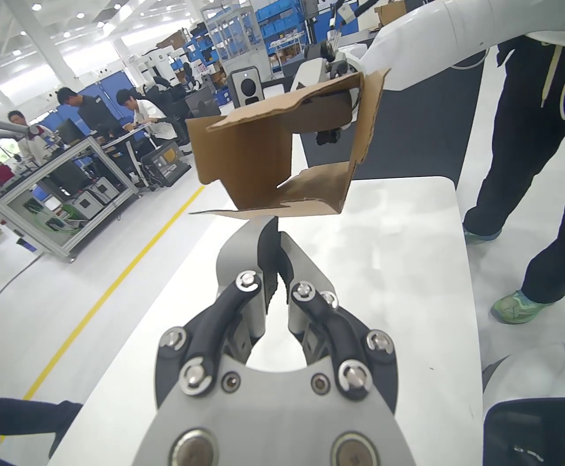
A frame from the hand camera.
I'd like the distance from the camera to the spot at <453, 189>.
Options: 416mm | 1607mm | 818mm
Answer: 416mm
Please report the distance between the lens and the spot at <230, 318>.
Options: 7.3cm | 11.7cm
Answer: 7.3cm
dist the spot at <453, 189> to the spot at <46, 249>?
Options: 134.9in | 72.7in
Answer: 134.9in
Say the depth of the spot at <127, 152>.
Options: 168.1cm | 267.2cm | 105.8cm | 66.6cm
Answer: 267.2cm
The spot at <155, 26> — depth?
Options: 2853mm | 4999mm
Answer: 4999mm
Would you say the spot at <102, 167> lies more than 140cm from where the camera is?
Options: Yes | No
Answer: Yes
